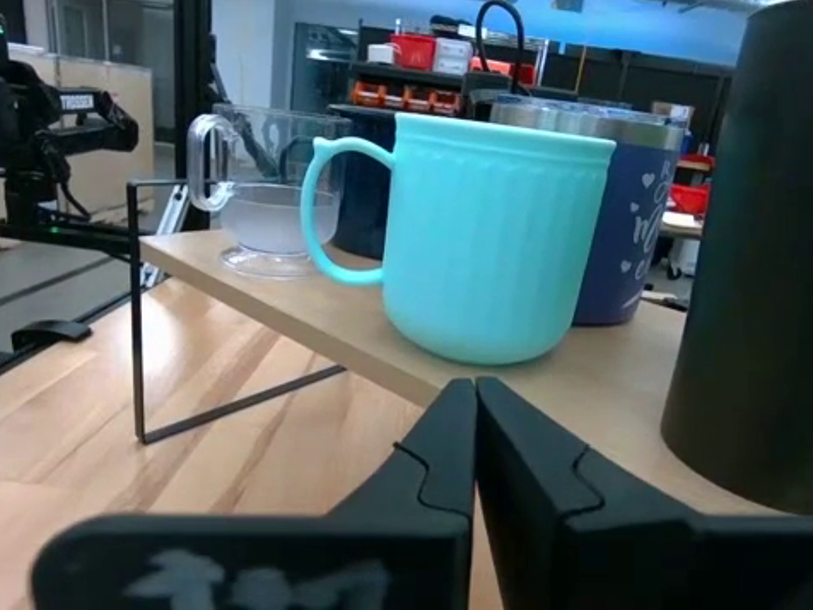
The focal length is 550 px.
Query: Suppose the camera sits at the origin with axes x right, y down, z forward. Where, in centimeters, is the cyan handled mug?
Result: 2.7, -4.0, 18.7
